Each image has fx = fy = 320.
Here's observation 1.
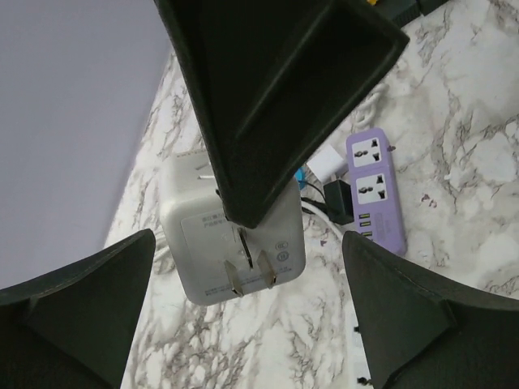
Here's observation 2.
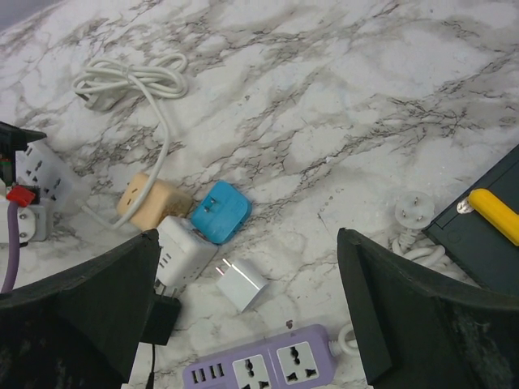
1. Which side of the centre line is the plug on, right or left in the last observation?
left
